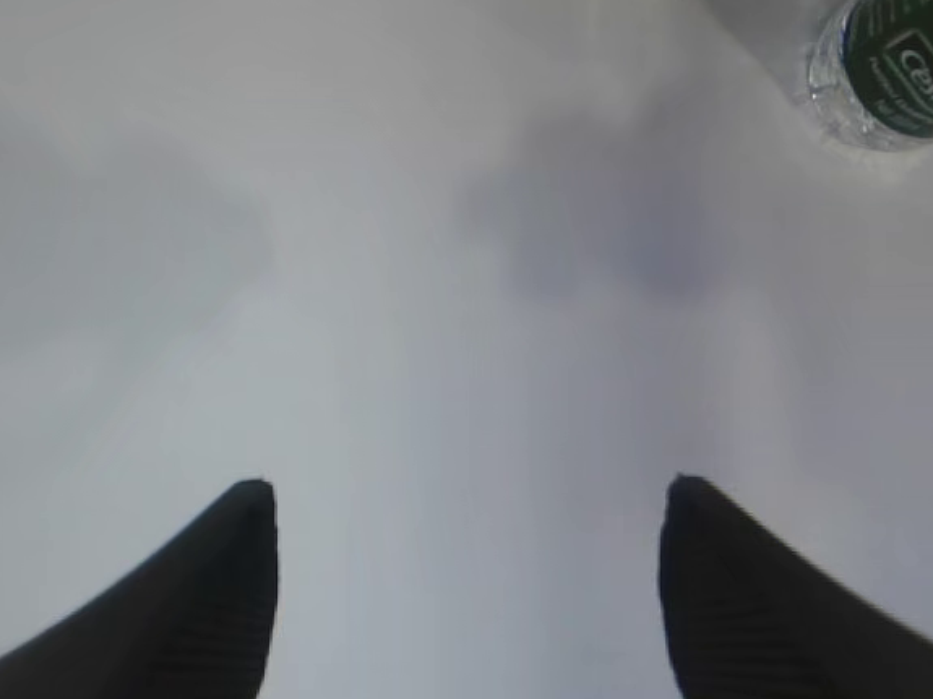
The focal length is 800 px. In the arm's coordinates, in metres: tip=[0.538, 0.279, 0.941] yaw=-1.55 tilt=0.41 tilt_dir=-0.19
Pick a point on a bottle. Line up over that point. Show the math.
Bottle: at (893, 55)
Spot straight below the gripper: (420, 429)
Offset right in the picture ≈ 0.142 m
Offset up in the picture ≈ 0.120 m
Picture right, in the arm's axes = (cos(yaw), sin(yaw)) = (cos(-1.55), sin(-1.55)) = (0.021, -1.000)
Picture up, in the arm's axes = (-sin(yaw), cos(yaw)) = (1.000, 0.021)
Move = offset right · picture right + offset up · picture up = 0.142 · (0.021, -1.000) + 0.120 · (1.000, 0.021) = (0.123, -0.139) m
Goal = tip + move = (0.538, 0.279) + (0.123, -0.139) = (0.661, 0.140) m
Length of the move = √(0.123² + (-0.139)²) = 0.186 m
Lined up already (within 0.02 m)? 0.186 ≥ 0.02, so no
